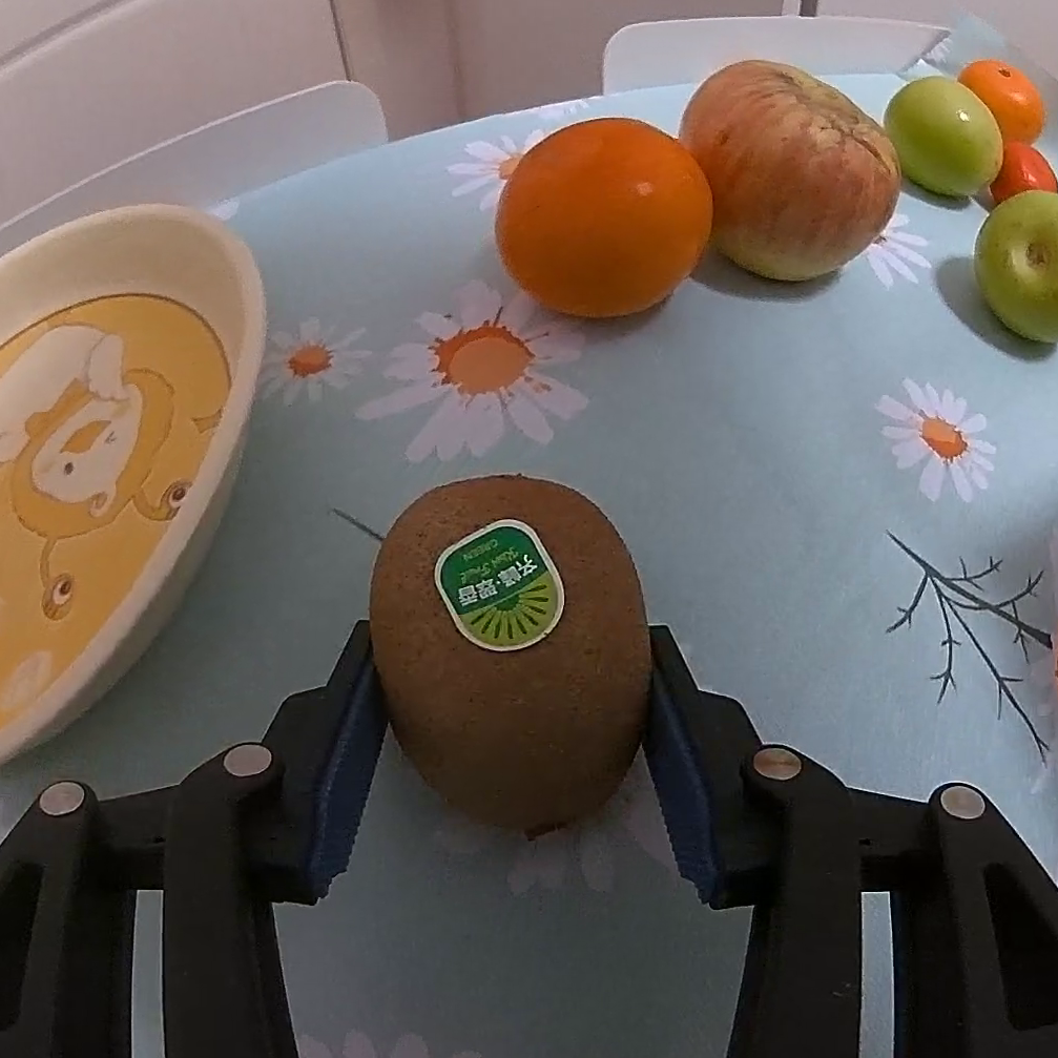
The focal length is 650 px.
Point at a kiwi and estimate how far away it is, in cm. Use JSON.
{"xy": [527, 740], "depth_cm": 8.7}
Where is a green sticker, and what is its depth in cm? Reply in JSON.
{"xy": [498, 578], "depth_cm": 9.6}
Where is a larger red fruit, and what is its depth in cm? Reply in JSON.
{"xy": [802, 170], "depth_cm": 14.3}
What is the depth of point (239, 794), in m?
0.066
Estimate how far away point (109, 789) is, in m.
0.113
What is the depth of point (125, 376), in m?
0.175
